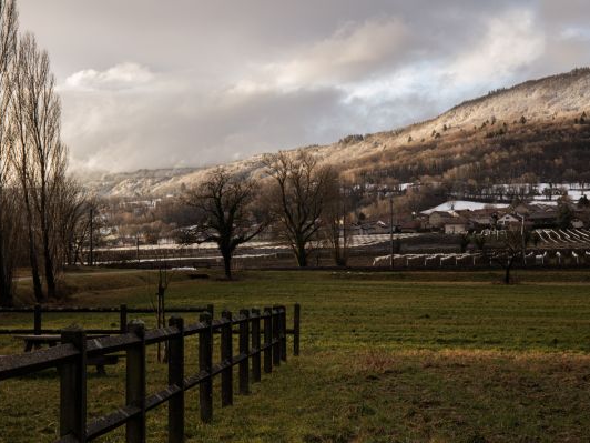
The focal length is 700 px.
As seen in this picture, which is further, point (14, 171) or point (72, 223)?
point (72, 223)

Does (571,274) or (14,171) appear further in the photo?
(571,274)

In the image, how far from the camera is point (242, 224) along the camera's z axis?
228 feet

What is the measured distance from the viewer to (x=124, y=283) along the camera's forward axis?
5149cm

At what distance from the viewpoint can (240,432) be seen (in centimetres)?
845

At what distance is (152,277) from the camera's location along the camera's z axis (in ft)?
182

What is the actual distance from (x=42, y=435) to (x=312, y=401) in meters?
3.94

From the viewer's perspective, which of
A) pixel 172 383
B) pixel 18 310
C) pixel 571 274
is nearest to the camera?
pixel 172 383

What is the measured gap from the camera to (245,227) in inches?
2827

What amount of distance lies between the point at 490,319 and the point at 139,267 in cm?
5632

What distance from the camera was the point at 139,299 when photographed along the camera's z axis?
40788 mm

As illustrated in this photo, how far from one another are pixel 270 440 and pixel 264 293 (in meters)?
36.8

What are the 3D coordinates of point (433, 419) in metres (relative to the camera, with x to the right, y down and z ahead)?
(1.83, 2.62, 9.27)

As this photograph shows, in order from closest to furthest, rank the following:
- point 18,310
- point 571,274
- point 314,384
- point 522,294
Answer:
point 314,384 → point 18,310 → point 522,294 → point 571,274

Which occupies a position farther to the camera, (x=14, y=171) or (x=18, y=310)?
(x=14, y=171)

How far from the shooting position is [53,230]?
41.2m

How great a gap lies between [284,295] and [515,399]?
105 feet

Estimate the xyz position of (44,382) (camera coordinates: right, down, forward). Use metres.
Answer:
(-4.54, 2.92, 12.84)

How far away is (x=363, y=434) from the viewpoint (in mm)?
8344

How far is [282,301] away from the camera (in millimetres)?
37803

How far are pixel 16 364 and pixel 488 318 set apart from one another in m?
26.8

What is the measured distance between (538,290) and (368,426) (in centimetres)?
4110

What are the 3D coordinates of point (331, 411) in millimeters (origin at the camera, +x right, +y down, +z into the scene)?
(505, 2653, 9804)
